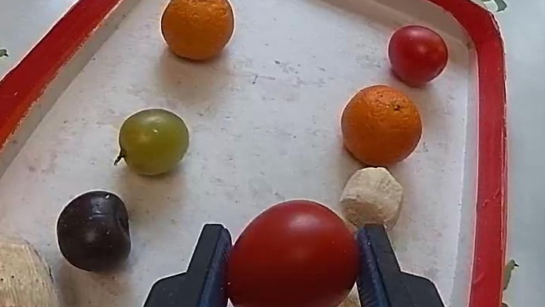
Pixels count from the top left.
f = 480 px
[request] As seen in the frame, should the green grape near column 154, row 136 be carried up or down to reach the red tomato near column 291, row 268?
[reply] down
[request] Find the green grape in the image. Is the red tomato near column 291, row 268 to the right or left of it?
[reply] right
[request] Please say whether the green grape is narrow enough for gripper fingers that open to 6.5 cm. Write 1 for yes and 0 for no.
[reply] 1
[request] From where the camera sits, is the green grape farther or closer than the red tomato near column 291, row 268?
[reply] farther
